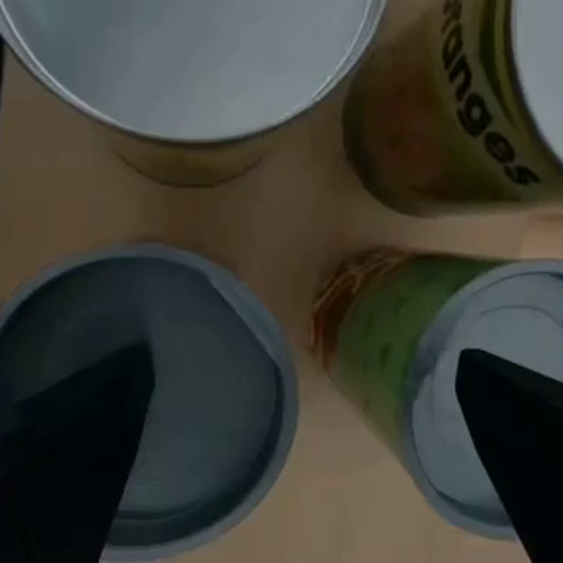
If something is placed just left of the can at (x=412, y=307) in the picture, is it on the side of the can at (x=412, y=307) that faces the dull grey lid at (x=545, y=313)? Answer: No
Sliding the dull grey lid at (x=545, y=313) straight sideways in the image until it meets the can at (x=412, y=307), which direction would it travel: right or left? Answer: Left
